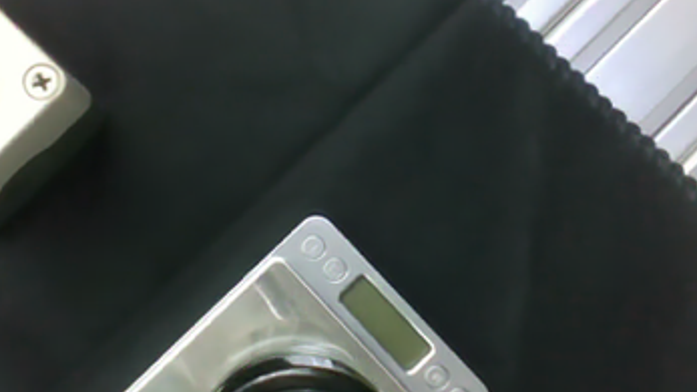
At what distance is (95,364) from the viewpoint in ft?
1.200

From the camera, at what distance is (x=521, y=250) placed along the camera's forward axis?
1.262ft

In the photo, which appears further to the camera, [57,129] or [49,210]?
[49,210]

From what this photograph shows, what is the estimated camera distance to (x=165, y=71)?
0.376 meters

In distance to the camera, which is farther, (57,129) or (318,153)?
(318,153)

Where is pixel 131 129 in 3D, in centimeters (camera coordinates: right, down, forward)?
(-9.0, -2.8, 37.3)

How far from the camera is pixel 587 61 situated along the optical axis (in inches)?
15.52

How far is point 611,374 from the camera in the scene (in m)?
0.385

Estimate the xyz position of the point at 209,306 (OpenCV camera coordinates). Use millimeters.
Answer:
(-57, 46, 372)

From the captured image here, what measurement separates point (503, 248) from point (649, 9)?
12.2 cm

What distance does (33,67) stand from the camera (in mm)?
289

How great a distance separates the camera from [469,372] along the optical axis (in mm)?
371

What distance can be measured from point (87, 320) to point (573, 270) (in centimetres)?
20.3

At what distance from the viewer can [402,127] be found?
0.383 meters

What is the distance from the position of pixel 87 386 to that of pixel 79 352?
0.046 feet

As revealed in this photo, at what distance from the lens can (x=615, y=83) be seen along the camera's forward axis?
39.5 cm

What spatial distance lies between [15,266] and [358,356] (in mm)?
144

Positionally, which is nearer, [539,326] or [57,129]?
[57,129]

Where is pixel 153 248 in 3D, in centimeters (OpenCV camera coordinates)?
(-8.0, 2.2, 37.1)

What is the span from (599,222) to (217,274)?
16.2 centimetres

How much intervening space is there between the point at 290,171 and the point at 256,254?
37 mm
